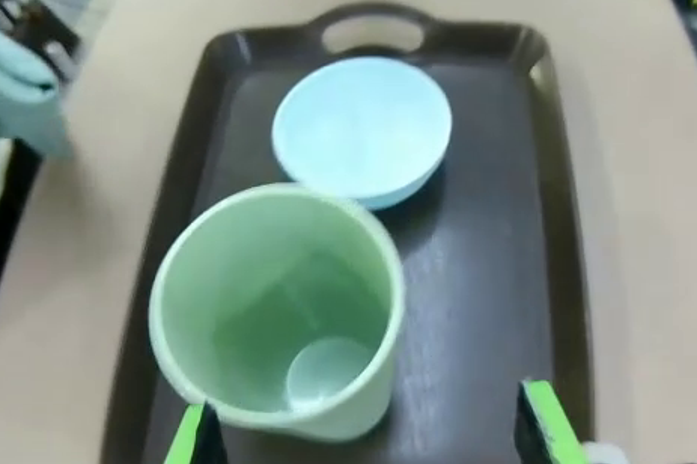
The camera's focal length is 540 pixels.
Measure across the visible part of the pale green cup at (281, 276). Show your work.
True size ≈ 8.5 cm
Opposite edges: (257, 428), (297, 185)
Apparent size = sqrt((297 - 257)^2 + (428 - 185)^2) = 246 px
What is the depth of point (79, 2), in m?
2.094
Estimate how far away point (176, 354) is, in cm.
17.8
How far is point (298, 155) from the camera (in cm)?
34.6
